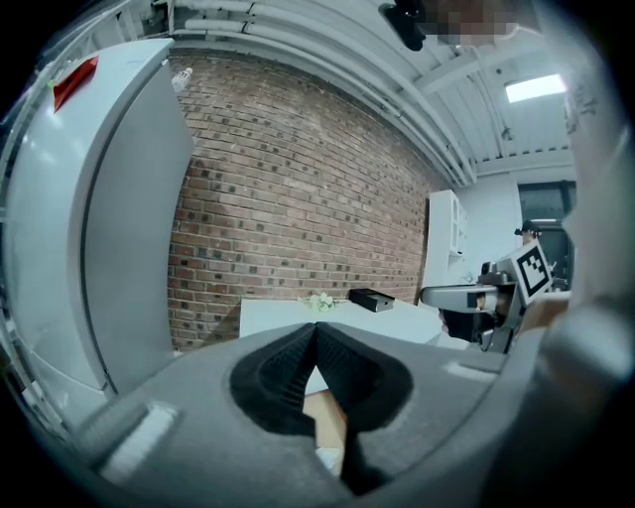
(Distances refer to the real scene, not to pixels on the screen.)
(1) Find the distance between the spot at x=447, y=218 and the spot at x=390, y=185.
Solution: Looks like 875 mm.
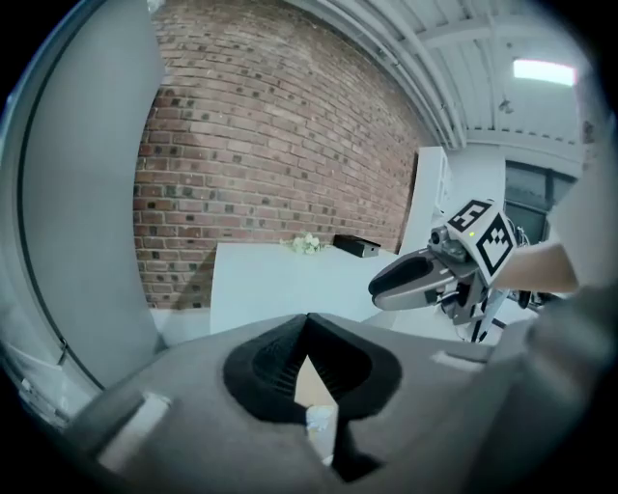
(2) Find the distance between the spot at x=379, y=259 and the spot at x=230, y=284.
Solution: Looks like 837 mm.
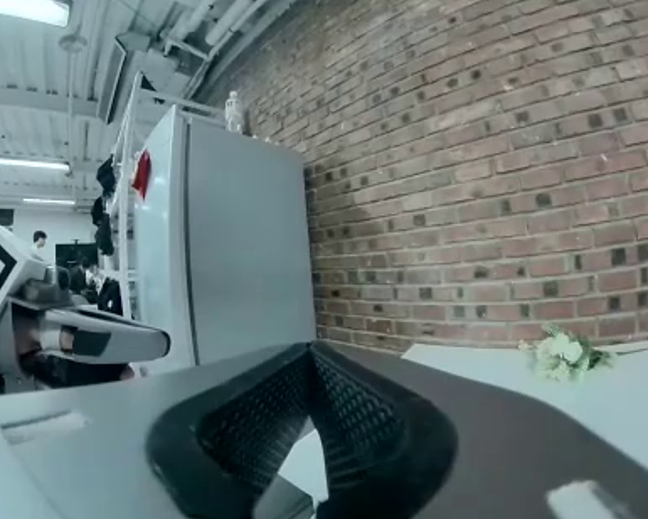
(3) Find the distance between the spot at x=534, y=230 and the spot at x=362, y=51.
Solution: Looks like 906 mm.
